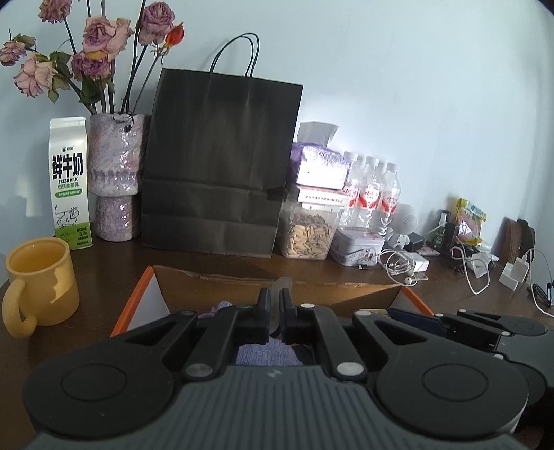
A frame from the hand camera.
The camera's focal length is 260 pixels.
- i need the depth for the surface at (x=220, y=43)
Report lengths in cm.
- 42.5 cm
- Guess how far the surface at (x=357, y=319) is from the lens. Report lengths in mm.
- 87 mm
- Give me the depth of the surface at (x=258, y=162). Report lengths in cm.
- 43.6 cm
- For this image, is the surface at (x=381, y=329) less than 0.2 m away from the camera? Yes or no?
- yes
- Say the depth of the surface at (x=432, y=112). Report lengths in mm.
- 575 mm
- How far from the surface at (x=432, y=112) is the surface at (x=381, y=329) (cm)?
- 73.5 cm
